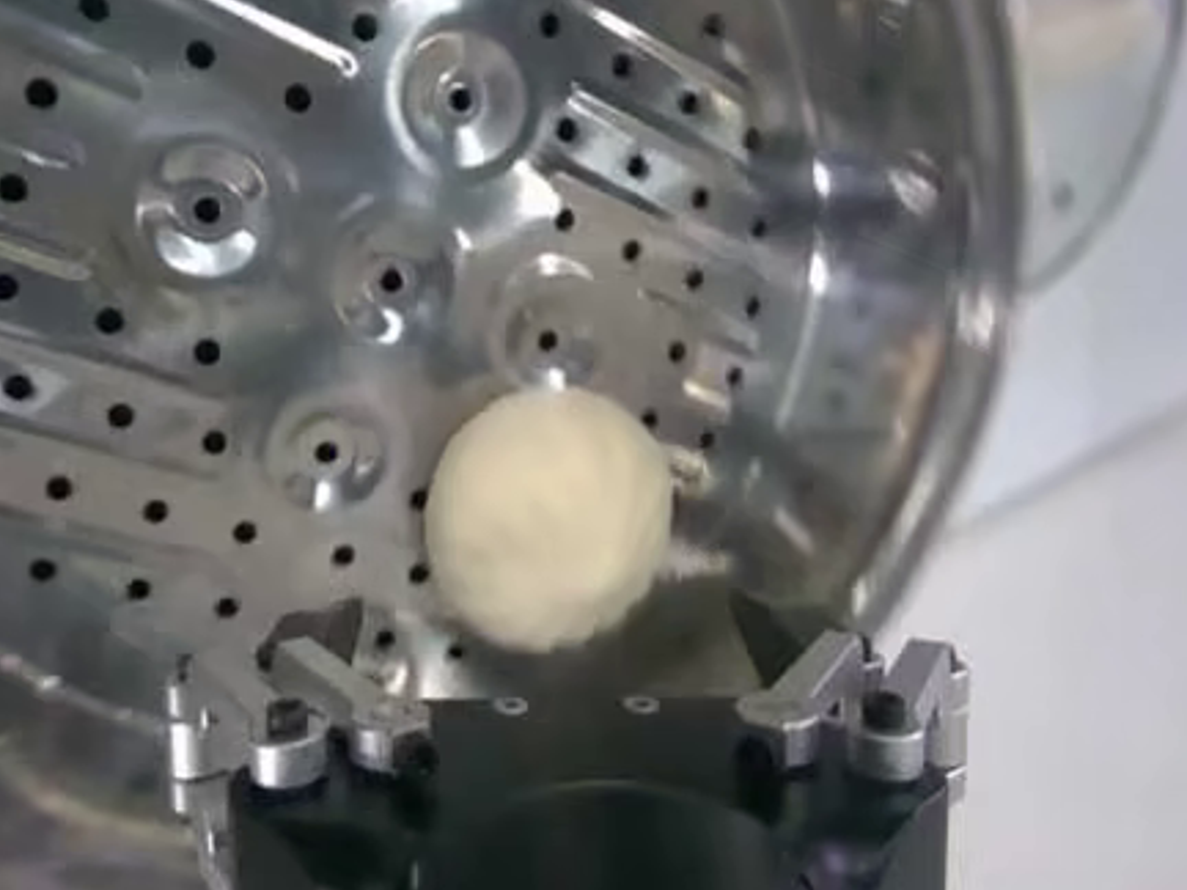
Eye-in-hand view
> How wide should I open the fingers to get around the bun at column 553, row 517? Measure in cm. Roughly is fine. Number only.
7
> i need the depth for the tray at column 179, row 215
Measure in cm. Roughly is fine. Number only.
22
> Compute the depth of the bun at column 553, row 517 in camera coordinates. Measure in cm. Roughly is fine. Number only.
24
